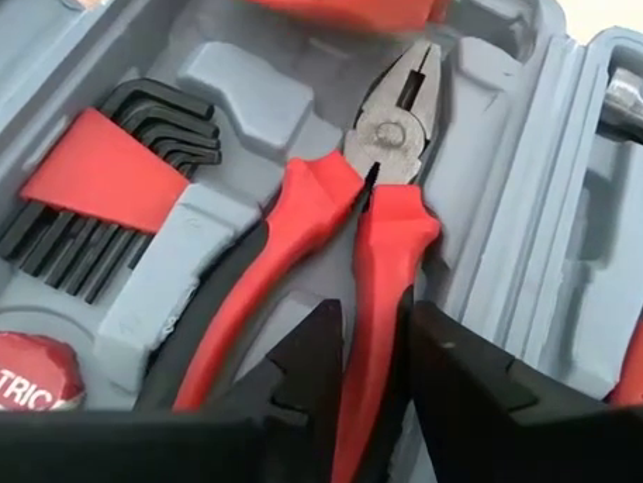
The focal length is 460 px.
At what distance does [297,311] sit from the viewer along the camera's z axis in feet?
0.372

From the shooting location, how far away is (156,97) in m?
0.127

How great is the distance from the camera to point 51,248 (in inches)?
4.37

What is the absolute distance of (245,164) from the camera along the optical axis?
128 millimetres

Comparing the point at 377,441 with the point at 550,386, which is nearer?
the point at 550,386

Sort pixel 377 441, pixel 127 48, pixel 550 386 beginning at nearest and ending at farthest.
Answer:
pixel 550 386, pixel 377 441, pixel 127 48

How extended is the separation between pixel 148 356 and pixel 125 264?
2.5cm

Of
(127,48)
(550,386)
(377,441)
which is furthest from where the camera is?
(127,48)

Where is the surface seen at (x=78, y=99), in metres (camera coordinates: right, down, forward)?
(-0.063, -0.037, 0.120)

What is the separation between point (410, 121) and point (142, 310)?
86 mm

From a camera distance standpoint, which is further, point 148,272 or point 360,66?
point 360,66

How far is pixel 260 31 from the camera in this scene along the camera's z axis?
14.0 centimetres

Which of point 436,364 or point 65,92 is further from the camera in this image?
point 65,92

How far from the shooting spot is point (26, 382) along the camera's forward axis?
0.330 feet

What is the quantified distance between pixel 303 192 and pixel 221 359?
0.150 feet

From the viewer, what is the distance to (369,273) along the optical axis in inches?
4.31

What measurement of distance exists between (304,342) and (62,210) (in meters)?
0.074

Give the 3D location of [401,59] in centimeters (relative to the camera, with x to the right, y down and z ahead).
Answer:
(2.3, -5.2, 13.1)

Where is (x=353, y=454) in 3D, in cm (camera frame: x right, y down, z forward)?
(0.7, 4.6, 9.7)

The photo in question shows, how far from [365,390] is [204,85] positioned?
9.2 centimetres

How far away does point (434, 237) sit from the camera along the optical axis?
117 millimetres

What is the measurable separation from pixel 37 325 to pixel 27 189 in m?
0.033

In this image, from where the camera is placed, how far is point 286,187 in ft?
0.393
